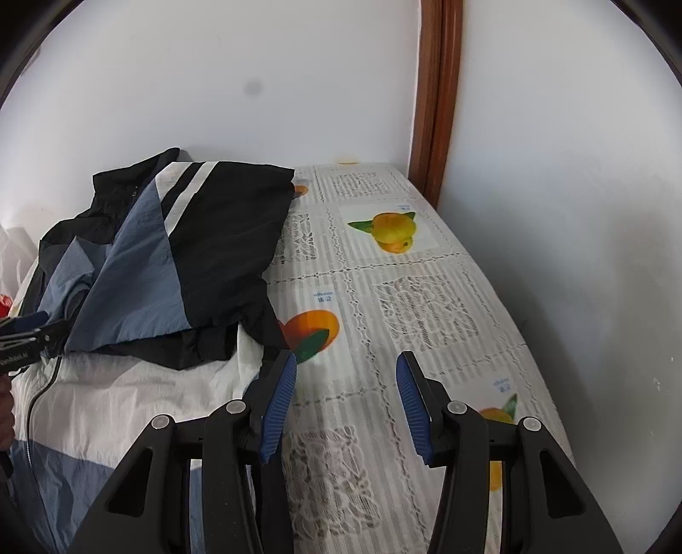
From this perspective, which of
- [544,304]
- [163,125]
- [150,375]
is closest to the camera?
[150,375]

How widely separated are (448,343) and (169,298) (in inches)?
9.75

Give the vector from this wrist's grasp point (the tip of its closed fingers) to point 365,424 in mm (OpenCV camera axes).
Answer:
(11, 56, 33)

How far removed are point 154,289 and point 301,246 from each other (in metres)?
0.17

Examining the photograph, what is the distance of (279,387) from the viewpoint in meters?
0.09

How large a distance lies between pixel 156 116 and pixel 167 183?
0.21 meters

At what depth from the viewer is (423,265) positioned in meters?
0.27

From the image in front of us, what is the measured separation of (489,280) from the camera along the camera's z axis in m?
0.37

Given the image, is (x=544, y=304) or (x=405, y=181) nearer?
(x=544, y=304)

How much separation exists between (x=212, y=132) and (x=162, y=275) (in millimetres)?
294

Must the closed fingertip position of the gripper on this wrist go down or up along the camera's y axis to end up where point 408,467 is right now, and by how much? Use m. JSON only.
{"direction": "down", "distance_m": 0.082}

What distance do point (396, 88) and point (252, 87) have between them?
245 mm

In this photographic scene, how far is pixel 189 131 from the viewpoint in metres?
0.34

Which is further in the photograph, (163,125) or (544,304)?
(163,125)

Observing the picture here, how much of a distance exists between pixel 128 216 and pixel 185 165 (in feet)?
0.33

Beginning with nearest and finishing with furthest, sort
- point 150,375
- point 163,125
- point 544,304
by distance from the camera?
1. point 150,375
2. point 544,304
3. point 163,125

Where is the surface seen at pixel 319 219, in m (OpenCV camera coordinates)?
(-0.035, -0.087, 0.323)

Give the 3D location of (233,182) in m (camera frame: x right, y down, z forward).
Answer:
(-0.164, -0.153, 0.331)

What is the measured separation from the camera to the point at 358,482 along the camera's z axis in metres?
0.13

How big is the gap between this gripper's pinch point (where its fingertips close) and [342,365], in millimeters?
68

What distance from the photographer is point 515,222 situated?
0.29m

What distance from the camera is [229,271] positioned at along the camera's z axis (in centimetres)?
22.0

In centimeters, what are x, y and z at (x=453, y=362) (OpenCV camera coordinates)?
(8.6, 6.0, 19.4)

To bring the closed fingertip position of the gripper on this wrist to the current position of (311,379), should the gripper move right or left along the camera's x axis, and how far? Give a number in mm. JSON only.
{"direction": "left", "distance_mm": 27}

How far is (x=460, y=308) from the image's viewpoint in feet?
0.76

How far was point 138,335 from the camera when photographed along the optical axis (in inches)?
6.81

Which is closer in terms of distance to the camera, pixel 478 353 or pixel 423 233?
pixel 478 353
